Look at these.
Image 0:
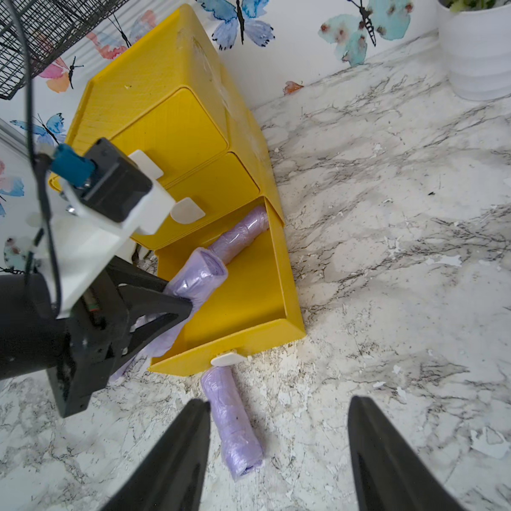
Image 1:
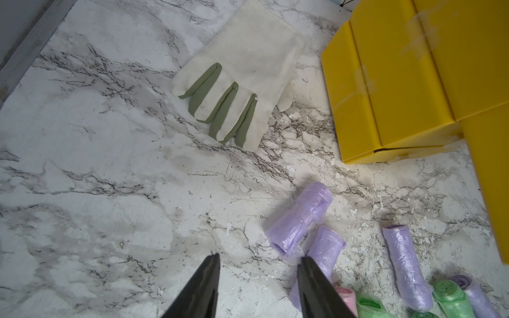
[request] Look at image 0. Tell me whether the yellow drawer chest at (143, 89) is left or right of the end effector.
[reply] left
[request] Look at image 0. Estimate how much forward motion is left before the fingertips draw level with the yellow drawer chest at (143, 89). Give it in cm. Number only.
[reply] 28.2
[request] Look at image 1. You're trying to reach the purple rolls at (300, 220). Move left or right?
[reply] right
